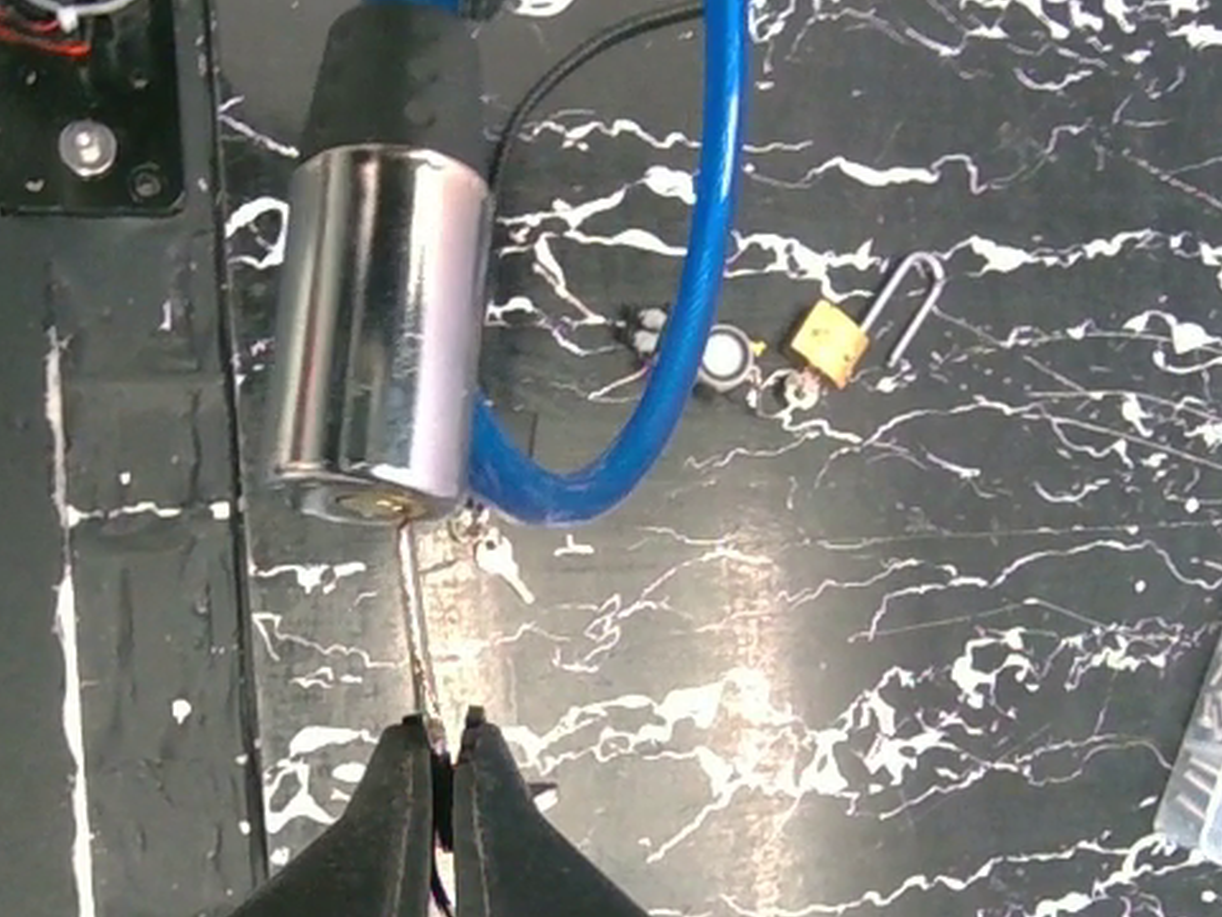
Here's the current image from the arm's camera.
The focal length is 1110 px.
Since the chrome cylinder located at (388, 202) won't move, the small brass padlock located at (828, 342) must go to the left in the image to meet it.
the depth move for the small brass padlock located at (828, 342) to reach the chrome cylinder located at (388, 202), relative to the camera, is closer
